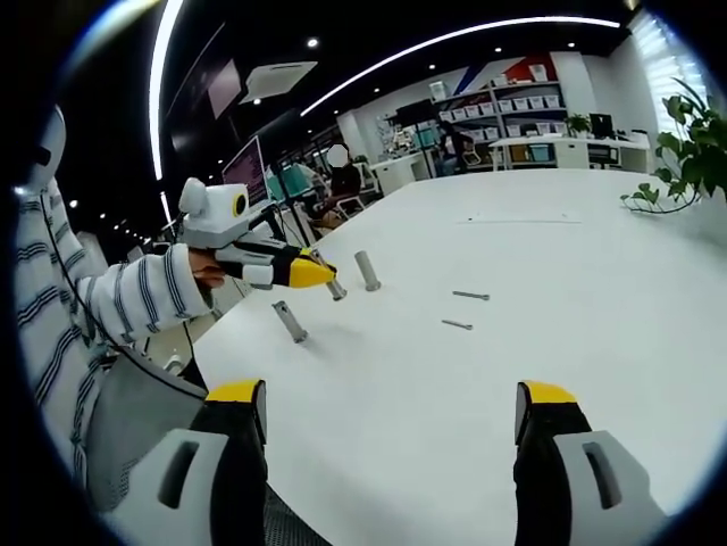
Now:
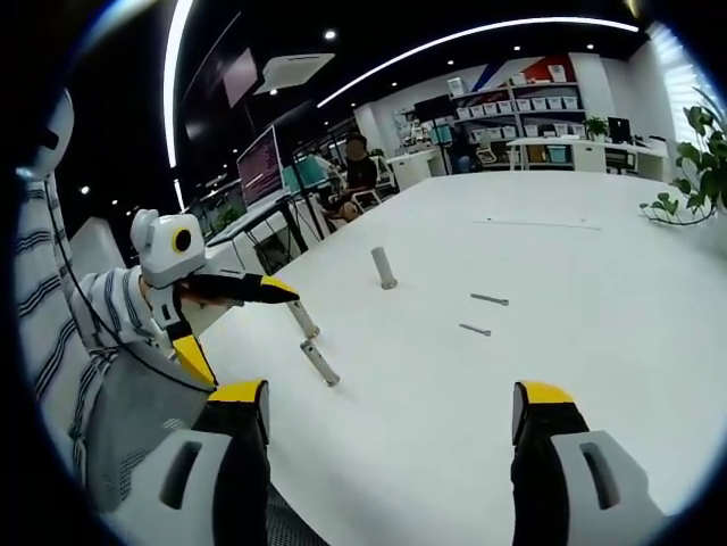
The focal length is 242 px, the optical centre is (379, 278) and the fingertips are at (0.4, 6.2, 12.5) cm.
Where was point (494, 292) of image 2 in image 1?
[476, 289]
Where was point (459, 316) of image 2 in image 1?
[441, 313]
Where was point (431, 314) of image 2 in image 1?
[414, 313]
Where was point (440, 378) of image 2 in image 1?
[425, 373]
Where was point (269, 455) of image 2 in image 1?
[266, 455]
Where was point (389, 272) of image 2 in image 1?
[372, 275]
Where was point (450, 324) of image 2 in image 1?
[433, 322]
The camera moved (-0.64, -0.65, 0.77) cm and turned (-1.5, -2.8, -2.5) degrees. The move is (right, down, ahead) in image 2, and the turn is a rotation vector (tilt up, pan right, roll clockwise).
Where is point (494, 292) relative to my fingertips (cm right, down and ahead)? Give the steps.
In image 1: (476, 289)
Lens distortion: small
Without the rotation = (476, 289) rotated by (1.5, 2.8, 2.5) degrees = (489, 287)
Parallax in x = 489 − 494 = -5 px, too small to triangulate
Depth by eye ≈ 29.0 cm
Right of the camera ≈ 15.0 cm
Down from the camera ≈ 1.9 cm
Offset = (right, down, depth) − fingertips = (15.0, 1.9, 29.0) − (0.4, 6.2, 12.5) = (14.6, -4.3, 16.5) cm
Between the fingers? no
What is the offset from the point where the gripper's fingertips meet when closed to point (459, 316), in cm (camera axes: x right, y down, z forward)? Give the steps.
In image 1: (441, 313)
Lens distortion: small
Without the rotation = (441, 313) rotated by (1.5, 2.8, 2.5) degrees = (452, 310)
Parallax in x = 452 − 459 = -7 px, too small to triangulate
Depth by eye ≈ 27.9 cm
Right of the camera ≈ 9.7 cm
Down from the camera ≈ 4.6 cm
Offset = (right, down, depth) − fingertips = (9.7, 4.6, 27.9) − (0.4, 6.2, 12.5) = (9.3, -1.6, 15.4) cm
Between the fingers? no
